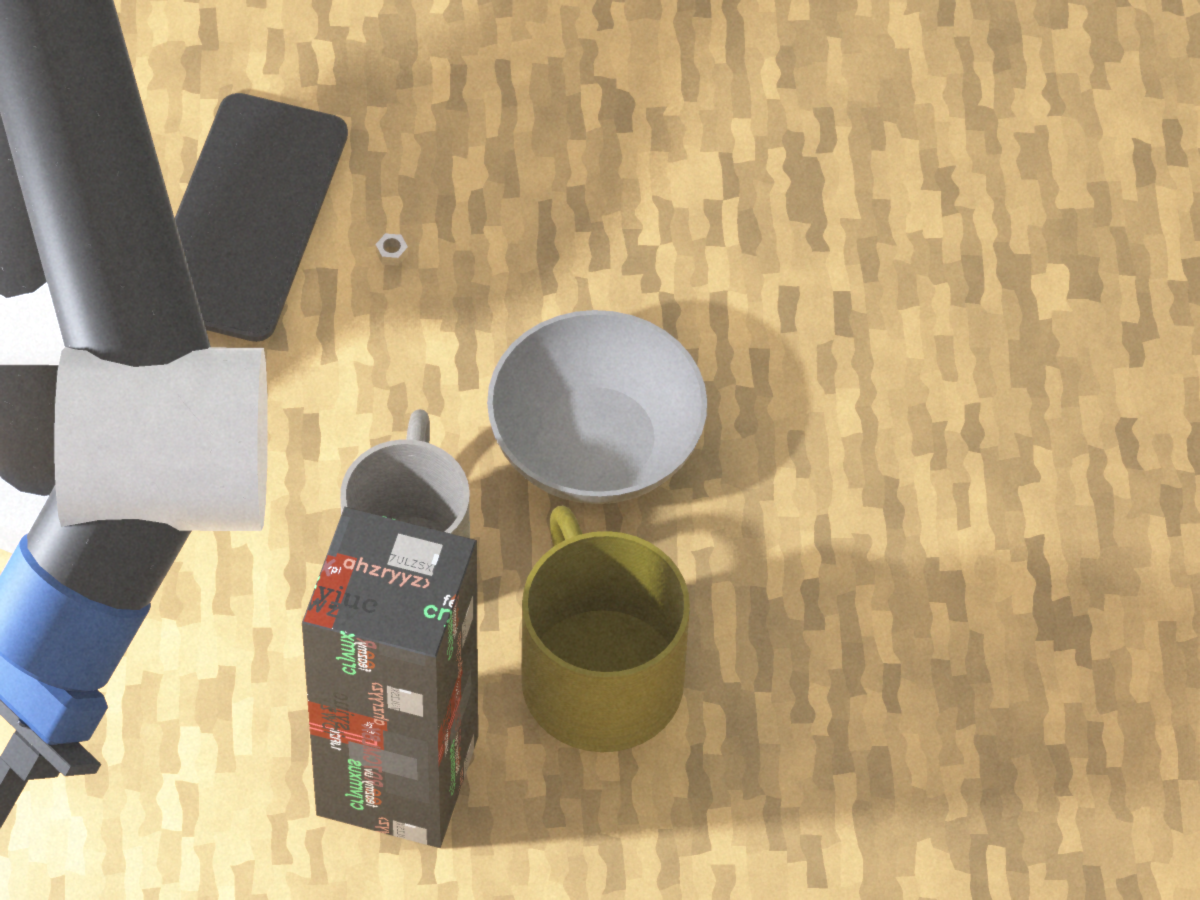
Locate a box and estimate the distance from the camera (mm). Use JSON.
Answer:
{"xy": [392, 675], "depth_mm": 2235}

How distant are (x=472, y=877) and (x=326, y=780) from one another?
0.095 metres

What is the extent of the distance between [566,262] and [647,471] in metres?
0.152

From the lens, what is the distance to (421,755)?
230.0 cm

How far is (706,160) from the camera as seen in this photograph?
2623 mm

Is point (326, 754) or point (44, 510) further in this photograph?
point (326, 754)

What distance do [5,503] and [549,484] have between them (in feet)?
0.974

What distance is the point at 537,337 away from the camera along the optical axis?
251.4 cm

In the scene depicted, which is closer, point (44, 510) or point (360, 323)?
point (44, 510)

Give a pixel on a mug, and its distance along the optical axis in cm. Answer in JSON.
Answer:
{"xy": [603, 638], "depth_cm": 245.0}

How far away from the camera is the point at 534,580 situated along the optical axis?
2.381 meters

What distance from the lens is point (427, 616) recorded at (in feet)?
7.277

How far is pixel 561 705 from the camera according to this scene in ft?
7.827

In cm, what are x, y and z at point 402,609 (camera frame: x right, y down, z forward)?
(-9.8, 7.9, 222.0)

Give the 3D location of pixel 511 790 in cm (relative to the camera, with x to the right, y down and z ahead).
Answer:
(-4.7, 18.2, 240.4)

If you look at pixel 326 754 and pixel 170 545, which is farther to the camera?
pixel 326 754

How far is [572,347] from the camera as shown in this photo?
99.53 inches

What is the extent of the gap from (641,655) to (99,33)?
0.613 m

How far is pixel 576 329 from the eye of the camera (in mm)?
2523
